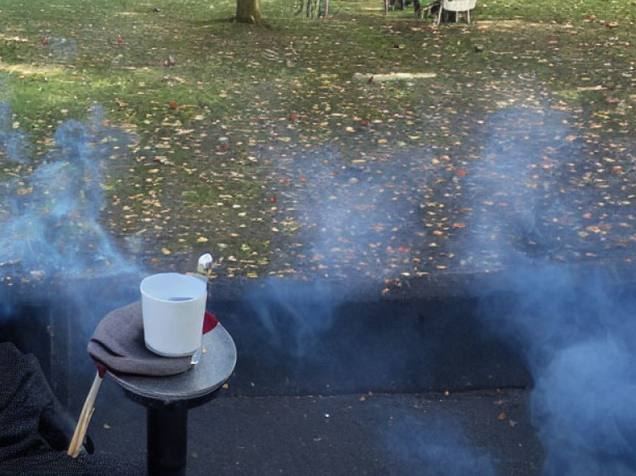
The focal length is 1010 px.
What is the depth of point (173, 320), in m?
2.402
